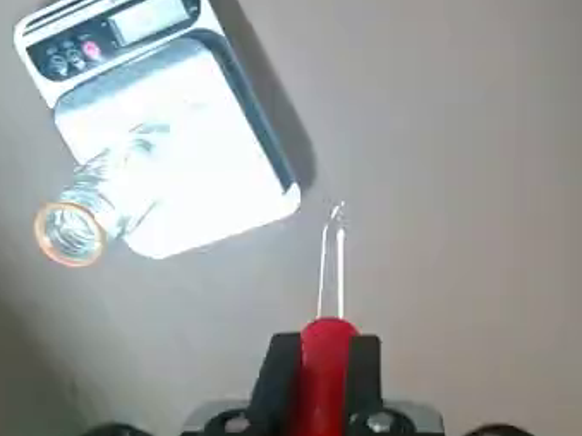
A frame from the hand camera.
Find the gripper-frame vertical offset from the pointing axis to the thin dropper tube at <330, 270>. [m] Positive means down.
0.098
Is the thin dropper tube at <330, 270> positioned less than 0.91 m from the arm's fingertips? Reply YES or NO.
YES
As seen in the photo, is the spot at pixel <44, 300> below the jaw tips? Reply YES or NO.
NO
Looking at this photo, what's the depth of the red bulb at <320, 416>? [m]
0.127
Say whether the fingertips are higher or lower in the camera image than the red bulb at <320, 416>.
higher
